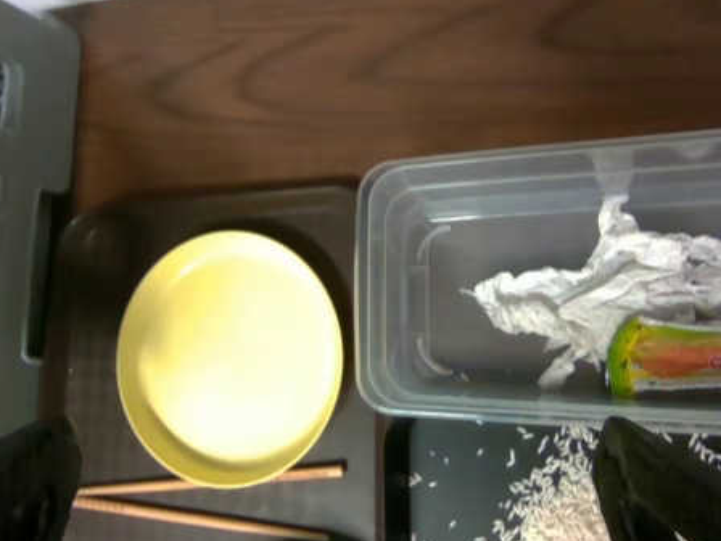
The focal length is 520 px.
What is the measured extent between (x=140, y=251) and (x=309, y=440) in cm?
21.5

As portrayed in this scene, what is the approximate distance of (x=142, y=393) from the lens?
15.90 inches

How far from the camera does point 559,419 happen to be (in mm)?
262

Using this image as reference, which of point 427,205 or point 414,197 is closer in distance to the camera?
point 414,197

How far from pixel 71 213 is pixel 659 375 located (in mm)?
471

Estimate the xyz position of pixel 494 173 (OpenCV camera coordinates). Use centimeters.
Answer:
(7.2, -5.3, 28.7)

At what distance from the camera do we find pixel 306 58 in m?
0.420

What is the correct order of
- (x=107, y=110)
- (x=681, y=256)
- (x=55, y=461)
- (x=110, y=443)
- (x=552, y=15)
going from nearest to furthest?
(x=55, y=461)
(x=681, y=256)
(x=552, y=15)
(x=110, y=443)
(x=107, y=110)

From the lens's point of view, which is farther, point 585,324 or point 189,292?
point 189,292

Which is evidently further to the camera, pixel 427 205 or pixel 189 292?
pixel 189 292

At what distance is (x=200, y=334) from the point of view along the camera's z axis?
40.6 centimetres

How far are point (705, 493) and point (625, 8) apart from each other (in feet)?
1.253

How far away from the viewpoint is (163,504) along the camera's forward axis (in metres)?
0.396

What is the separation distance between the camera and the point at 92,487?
16.27 inches

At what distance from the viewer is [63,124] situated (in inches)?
18.09

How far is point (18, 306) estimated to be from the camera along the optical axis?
411 millimetres

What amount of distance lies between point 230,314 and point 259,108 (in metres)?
0.170

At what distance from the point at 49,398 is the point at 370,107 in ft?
1.180

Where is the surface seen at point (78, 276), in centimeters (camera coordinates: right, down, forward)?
(-25.0, 0.5, 44.6)

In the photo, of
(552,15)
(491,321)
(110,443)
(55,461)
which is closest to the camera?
(55,461)

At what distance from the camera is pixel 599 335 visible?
0.316 metres

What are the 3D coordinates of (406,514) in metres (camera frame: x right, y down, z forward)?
(0.030, 0.163, 0.351)

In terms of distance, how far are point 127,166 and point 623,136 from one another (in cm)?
39.2
